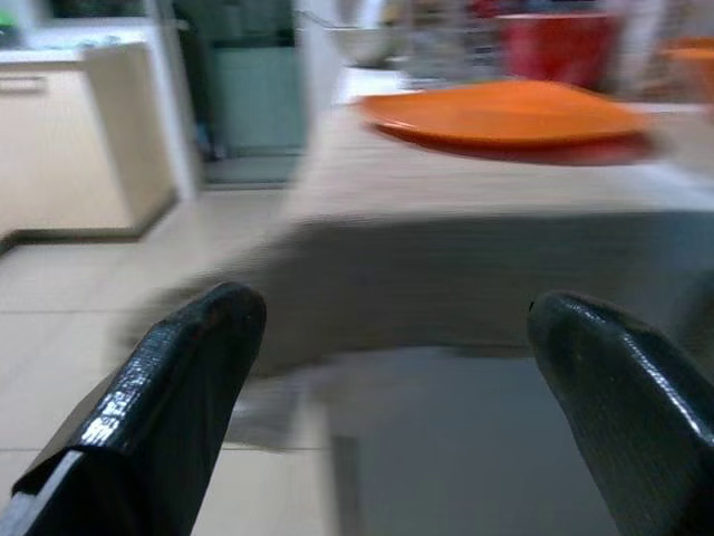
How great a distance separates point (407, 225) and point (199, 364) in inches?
6.60

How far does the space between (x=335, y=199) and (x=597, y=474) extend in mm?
191

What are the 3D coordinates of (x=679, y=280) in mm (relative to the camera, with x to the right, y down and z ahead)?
(174, 6, 244)

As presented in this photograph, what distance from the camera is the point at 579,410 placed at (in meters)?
0.083

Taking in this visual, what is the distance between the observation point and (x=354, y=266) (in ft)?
0.772

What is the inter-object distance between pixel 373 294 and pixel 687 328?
0.613 feet

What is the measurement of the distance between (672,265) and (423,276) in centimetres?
13.2

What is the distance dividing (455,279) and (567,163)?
0.118 meters

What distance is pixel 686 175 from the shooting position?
26.1 centimetres

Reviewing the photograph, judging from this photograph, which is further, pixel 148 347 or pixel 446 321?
pixel 446 321

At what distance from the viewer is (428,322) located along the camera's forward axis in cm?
25.5

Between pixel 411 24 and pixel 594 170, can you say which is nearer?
pixel 594 170

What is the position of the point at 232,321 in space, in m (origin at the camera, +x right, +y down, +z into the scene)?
(-0.024, 0.010, 0.086)

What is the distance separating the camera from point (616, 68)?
0.474 metres

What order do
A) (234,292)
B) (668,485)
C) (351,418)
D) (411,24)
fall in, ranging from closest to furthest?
(668,485) → (234,292) → (351,418) → (411,24)

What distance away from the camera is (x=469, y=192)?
24.8 centimetres

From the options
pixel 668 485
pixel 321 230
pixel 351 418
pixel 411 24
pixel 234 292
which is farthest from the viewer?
pixel 411 24

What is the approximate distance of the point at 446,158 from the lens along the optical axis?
30.2cm

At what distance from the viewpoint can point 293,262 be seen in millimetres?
235

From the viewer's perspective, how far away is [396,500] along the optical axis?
36.8 centimetres

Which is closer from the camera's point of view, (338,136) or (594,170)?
(594,170)

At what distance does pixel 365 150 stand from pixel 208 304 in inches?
10.29

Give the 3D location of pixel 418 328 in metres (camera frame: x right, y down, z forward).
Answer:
(0.033, 0.034, 0.258)
